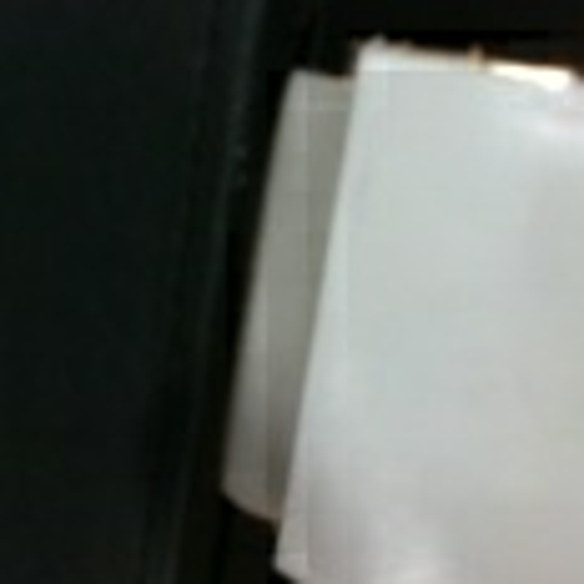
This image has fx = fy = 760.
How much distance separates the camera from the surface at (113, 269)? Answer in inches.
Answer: 3.2
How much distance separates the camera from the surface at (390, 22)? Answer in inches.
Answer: 2.6
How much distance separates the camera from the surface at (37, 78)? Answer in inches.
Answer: 3.8
